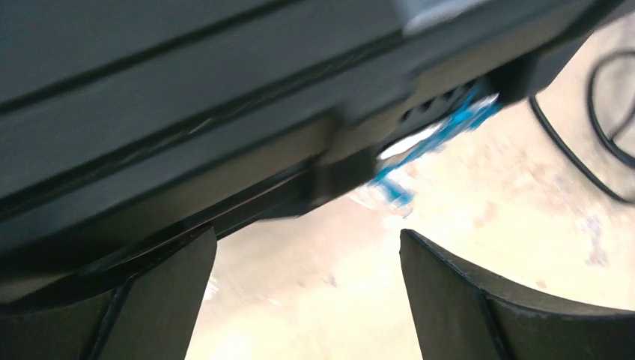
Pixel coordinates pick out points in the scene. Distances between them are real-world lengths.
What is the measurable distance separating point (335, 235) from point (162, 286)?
200 millimetres

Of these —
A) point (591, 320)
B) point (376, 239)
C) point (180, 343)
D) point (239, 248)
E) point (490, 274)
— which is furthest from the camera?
point (376, 239)

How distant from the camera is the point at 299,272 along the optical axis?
0.283 metres

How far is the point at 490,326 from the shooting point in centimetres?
7.0

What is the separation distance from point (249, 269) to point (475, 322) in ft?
0.733

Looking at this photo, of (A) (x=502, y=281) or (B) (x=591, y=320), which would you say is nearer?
(B) (x=591, y=320)

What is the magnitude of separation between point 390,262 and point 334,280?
0.183ft

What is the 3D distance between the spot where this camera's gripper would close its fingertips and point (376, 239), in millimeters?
163

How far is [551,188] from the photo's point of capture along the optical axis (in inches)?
13.34

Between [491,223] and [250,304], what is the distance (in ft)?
0.804

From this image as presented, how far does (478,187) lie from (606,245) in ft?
0.583

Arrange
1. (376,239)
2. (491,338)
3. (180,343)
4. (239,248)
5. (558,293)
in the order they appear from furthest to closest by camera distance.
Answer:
(558,293) > (376,239) > (239,248) > (180,343) > (491,338)

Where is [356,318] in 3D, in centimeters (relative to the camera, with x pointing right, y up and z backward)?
(3.1, -12.5, -29.4)

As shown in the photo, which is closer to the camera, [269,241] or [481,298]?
[481,298]

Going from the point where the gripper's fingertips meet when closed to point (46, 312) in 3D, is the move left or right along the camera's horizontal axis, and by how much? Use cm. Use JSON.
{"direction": "left", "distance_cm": 4.3}

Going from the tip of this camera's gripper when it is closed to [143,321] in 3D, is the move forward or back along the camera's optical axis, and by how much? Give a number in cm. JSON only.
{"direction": "back", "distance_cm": 5.9}

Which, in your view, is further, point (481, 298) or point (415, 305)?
point (415, 305)

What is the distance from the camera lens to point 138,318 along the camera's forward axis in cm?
8.6

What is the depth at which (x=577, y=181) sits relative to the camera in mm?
346

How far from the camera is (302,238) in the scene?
28.3 cm

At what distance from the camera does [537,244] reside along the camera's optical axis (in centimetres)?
33.6

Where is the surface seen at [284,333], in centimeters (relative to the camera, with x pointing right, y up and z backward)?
(-3.2, -13.2, -28.1)

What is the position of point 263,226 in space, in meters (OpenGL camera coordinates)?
(-0.050, -0.039, -0.275)

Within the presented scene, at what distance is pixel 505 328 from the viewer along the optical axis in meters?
0.064

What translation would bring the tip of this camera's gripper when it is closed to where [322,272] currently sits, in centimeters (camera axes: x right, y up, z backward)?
(0.8, -5.6, -13.9)

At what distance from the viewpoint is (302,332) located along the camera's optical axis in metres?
0.284
